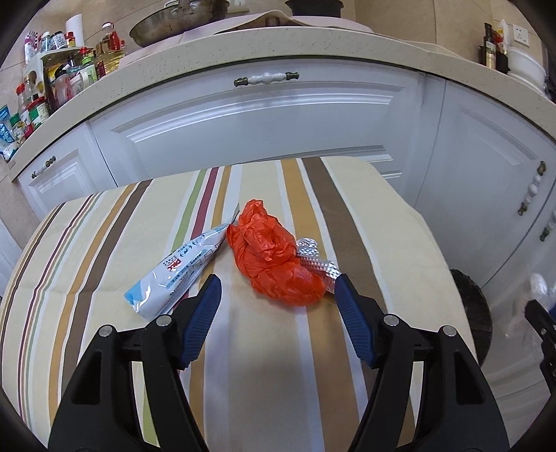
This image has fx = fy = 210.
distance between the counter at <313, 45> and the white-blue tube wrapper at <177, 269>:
16 inches.
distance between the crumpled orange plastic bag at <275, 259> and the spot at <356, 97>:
17 inches.
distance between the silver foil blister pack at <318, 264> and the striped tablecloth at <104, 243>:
11 inches.
